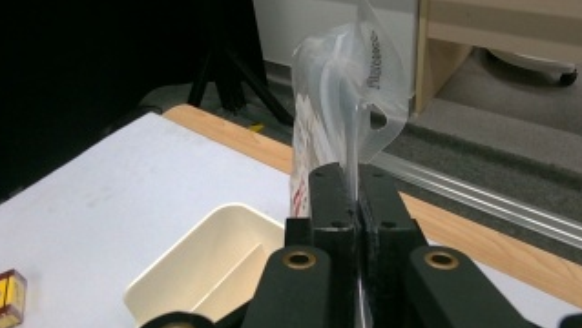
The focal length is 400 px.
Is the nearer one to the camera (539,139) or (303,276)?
(303,276)

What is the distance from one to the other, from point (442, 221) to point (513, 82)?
145.5 centimetres

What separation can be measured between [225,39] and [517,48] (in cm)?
101.9

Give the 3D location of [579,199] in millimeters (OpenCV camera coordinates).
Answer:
(868, 107, 1141)

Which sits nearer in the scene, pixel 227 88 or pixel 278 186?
pixel 278 186

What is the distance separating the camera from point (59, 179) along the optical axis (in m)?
0.588

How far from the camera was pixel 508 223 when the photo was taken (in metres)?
1.106

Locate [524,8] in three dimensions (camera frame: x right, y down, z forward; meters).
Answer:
(0.675, -0.451, 1.112)

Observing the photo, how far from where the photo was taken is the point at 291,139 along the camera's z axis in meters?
1.558

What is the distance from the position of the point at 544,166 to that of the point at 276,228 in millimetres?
1251

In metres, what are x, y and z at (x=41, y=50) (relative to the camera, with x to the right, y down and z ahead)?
(-0.798, -0.365, 1.307)

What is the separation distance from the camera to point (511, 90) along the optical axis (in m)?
1.585

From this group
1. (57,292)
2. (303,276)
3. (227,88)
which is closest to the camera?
(303,276)

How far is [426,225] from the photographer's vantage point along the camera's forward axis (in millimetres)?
442

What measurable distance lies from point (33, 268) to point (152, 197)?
151 mm

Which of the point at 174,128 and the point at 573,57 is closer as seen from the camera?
the point at 174,128

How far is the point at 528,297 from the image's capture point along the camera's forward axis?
1.129 feet

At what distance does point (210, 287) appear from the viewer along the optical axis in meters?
0.383

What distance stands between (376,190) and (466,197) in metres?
1.228

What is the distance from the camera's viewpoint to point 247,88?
5.769ft

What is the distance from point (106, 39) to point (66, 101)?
26.3 centimetres

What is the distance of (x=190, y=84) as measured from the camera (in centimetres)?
181.3

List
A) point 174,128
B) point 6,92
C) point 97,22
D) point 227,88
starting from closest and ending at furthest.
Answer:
point 174,128 → point 6,92 → point 97,22 → point 227,88
